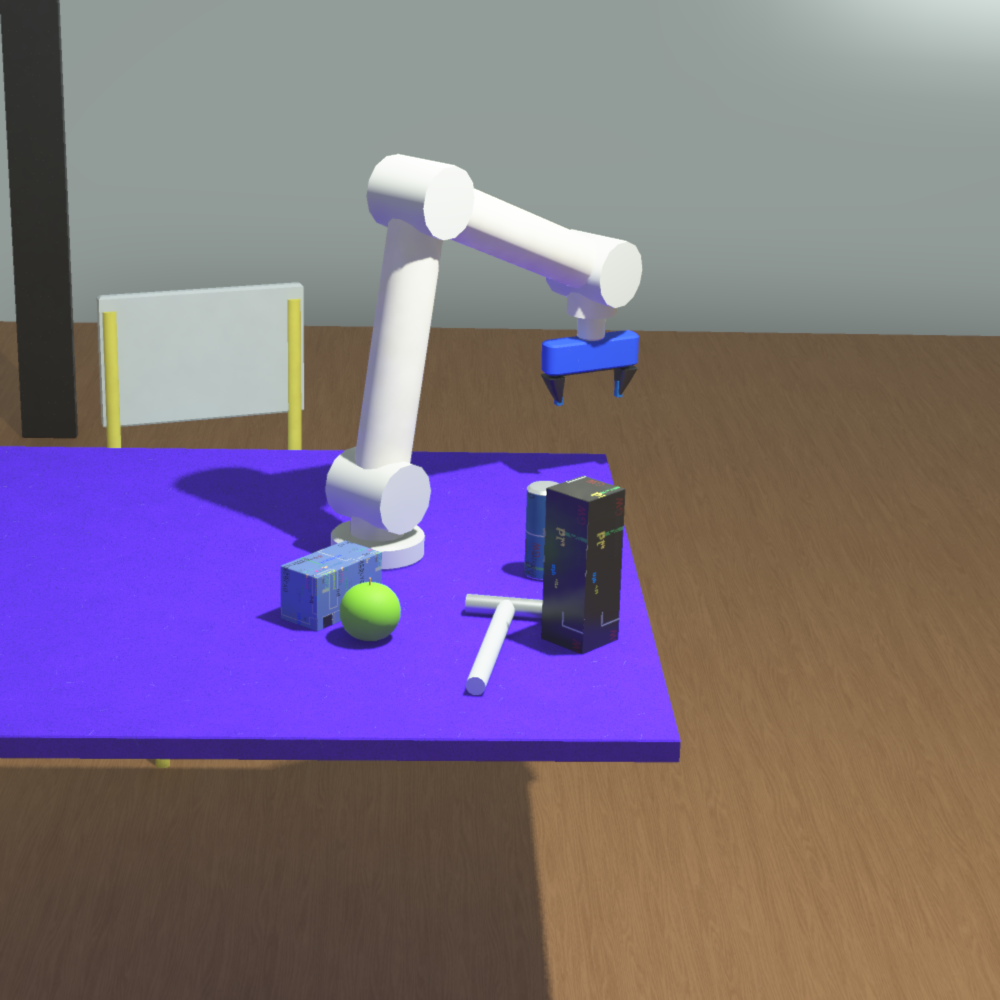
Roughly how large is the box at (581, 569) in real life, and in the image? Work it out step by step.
Real size ≈ 22.8 cm
Edges: (578, 652), (586, 476)
Size in the image = √((586 - 578)² + (652 - 476)²) = 176 px
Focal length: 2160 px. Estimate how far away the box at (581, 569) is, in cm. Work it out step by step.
Distance from the camera = focal length · real size / size in the image = 2160 · 22.8 / 176 = 279.8 cm
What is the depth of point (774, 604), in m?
5.093
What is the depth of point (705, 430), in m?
6.359
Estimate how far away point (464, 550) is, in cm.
313.6
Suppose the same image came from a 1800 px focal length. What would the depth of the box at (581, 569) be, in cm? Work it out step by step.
Distance from the camera = focal length · real size / size in the image = 1800 · 22.8 / 176 = 233.2 cm
